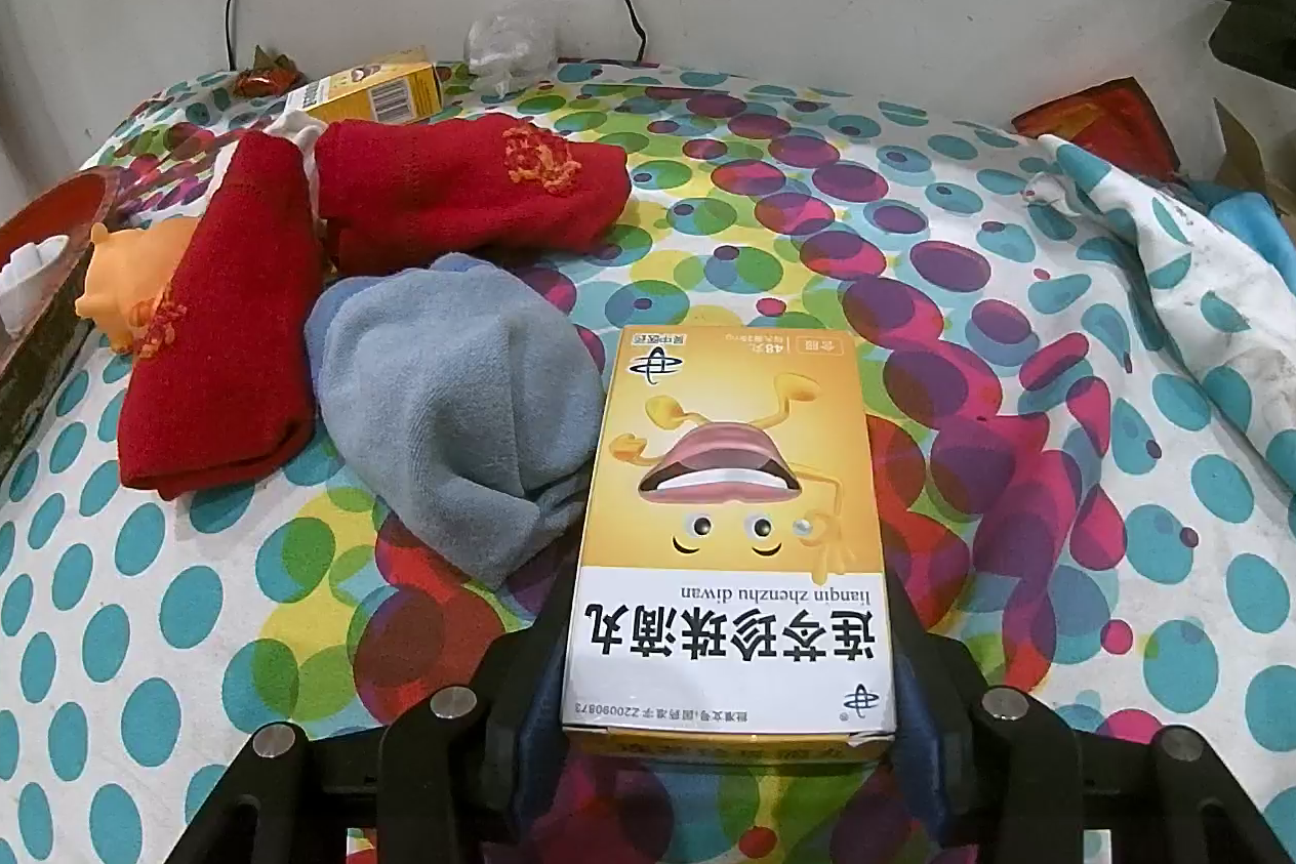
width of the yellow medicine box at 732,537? 5.0 centimetres.
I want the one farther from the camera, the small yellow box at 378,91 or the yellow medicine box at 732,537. The small yellow box.
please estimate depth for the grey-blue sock 10.5 centimetres.
